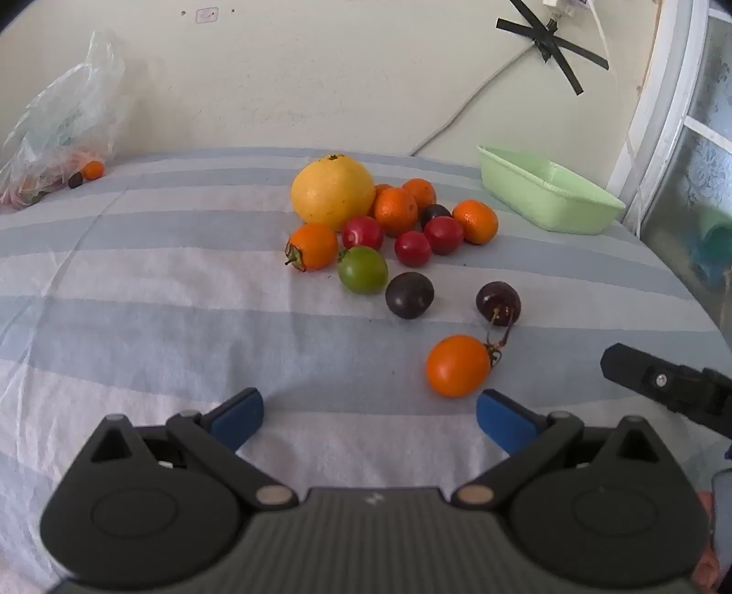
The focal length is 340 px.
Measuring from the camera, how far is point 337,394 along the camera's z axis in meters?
0.158

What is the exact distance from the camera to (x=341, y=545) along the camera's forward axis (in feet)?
0.149

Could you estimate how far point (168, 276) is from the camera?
19.8 cm

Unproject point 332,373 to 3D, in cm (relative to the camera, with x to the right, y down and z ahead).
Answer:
(-2.1, 3.0, 16.7)

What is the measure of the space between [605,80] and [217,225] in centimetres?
65.9

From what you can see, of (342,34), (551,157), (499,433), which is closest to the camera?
(499,433)

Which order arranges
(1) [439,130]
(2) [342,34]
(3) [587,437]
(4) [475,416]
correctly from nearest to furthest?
1. (3) [587,437]
2. (4) [475,416]
3. (2) [342,34]
4. (1) [439,130]

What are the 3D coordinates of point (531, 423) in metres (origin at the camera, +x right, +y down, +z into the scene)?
(0.052, 0.036, 0.098)

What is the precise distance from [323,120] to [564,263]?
382mm

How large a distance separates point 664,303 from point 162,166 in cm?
63.0

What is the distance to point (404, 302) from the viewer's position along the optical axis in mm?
189

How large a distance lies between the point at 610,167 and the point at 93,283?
80.7 centimetres

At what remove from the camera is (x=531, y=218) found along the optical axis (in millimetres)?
344

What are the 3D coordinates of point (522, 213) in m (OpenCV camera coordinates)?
(0.171, -0.115, 0.355)

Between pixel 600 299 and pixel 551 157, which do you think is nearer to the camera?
pixel 600 299

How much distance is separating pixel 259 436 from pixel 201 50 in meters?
0.505

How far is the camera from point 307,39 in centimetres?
34.8

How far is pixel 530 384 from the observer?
0.584 ft

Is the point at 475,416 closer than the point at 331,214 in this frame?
Yes

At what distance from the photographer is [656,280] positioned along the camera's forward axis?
31.3 centimetres

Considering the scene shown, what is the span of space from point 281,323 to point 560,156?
0.585 metres

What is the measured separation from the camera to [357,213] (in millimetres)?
242

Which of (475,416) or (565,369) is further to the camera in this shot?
(565,369)
